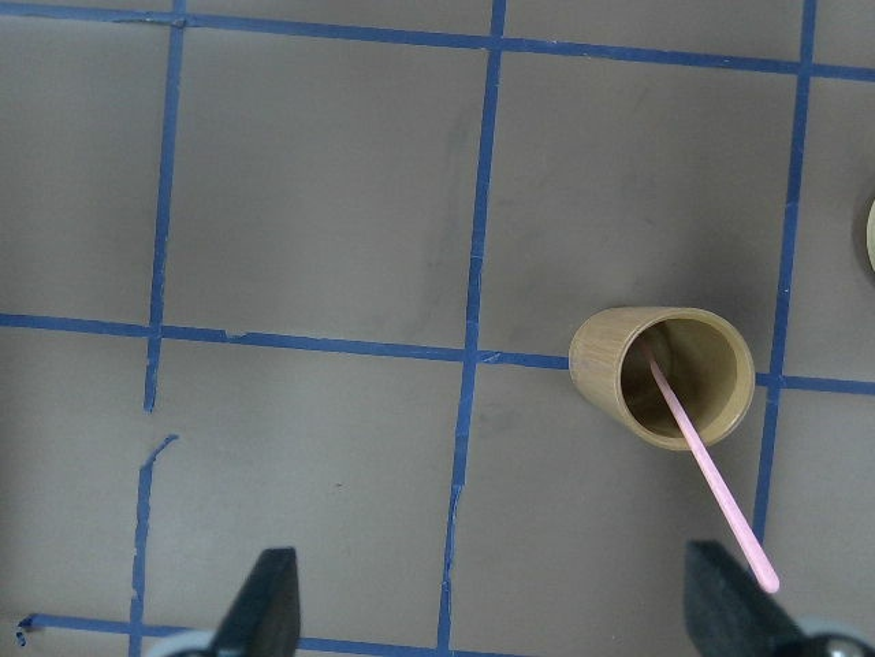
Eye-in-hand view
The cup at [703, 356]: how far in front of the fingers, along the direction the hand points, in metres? Estimated 0.26 m.
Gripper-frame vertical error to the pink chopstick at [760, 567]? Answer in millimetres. Move 67 mm down.
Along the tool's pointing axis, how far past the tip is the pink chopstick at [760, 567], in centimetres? The pink chopstick at [760, 567] is 13 cm ahead.
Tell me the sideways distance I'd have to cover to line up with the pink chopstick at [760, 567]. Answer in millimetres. Should be 136 mm to the right.
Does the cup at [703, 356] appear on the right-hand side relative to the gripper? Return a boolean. True
